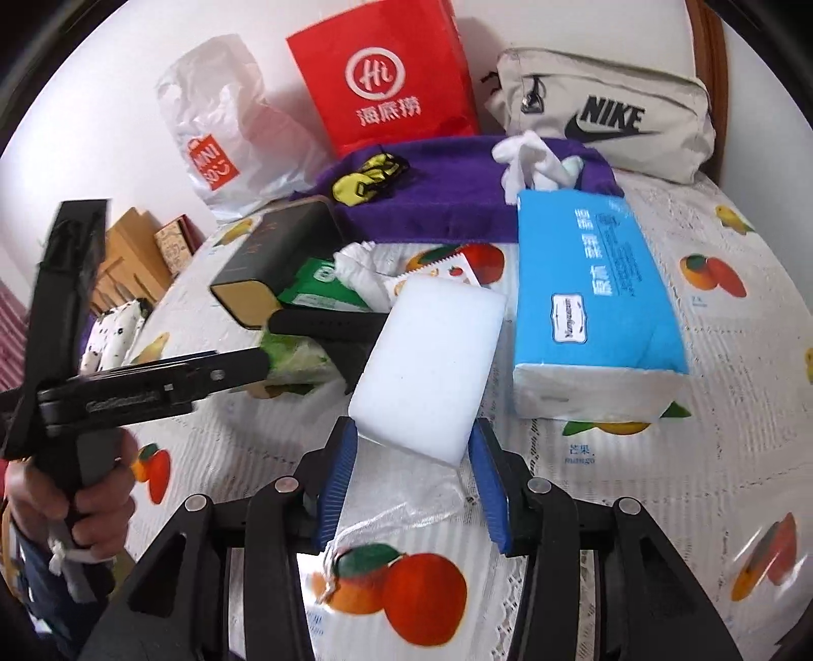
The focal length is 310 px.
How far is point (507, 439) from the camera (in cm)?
15.8
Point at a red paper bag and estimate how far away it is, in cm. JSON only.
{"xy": [413, 86], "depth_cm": 31.9}
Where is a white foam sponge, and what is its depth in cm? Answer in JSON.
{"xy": [421, 384], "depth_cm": 11.8}
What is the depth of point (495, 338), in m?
0.127
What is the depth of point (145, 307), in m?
0.876
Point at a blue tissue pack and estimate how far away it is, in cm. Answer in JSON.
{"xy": [599, 352], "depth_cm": 11.4}
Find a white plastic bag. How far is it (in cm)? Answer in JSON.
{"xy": [247, 154], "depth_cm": 35.5}
